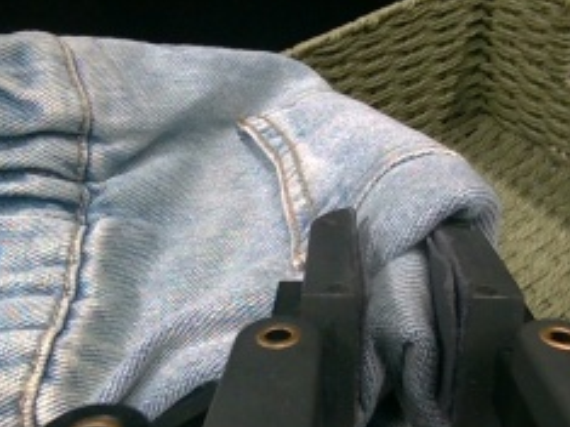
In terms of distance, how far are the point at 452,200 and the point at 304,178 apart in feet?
0.209

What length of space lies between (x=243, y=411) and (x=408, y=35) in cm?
32.0

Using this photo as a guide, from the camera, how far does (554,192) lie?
1.063 ft

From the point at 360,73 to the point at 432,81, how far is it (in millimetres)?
60

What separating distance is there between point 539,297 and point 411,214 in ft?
0.704

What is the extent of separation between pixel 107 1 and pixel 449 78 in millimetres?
514

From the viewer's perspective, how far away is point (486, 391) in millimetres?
74

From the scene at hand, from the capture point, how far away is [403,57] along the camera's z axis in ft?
1.131

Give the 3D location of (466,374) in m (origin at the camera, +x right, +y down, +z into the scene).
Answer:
(0.027, 0.024, 0.075)

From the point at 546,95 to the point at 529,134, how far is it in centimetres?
3.8

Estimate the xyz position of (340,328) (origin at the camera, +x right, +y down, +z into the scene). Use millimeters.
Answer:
(8, 17, 75)

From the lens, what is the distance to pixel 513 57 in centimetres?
33.6

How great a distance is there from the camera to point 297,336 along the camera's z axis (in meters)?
0.071

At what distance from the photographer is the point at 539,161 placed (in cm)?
34.7

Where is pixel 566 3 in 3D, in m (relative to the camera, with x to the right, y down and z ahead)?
(0.157, -0.118, 0.282)

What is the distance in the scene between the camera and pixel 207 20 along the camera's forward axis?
2.504 ft

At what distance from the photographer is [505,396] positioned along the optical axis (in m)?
0.068

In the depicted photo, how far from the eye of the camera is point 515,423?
6.4cm
